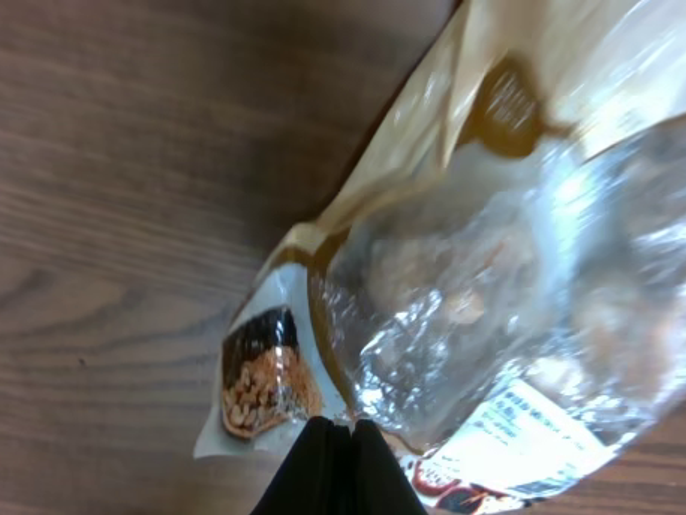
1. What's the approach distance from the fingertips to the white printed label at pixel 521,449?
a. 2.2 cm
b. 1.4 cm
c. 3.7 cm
c.
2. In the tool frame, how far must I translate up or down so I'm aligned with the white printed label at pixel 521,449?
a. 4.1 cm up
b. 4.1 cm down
b.
